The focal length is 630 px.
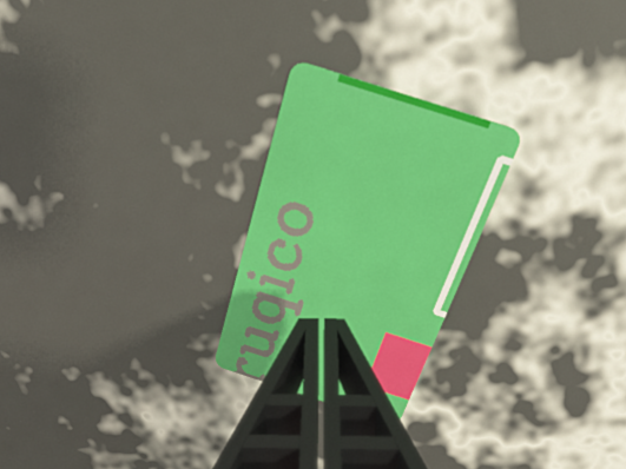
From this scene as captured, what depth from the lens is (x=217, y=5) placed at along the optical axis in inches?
5.53

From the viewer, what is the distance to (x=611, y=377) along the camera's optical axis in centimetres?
16.0

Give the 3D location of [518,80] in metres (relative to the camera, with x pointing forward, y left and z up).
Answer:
(0.137, -0.044, 0.033)

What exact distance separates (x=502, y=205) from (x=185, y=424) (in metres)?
0.110

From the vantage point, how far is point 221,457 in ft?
0.312

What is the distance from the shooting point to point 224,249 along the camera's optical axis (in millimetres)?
162

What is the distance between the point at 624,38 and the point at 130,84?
4.31 inches

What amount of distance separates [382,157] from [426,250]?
0.084ft

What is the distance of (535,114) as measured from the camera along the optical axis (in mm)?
139

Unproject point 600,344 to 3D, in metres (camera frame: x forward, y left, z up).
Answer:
(0.157, -0.072, -0.028)

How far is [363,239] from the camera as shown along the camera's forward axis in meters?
0.155

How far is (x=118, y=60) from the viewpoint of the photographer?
148 mm

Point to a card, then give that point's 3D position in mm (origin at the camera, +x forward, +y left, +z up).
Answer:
[362,224], at (153, -12, 2)

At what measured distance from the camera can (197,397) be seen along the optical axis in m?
0.181
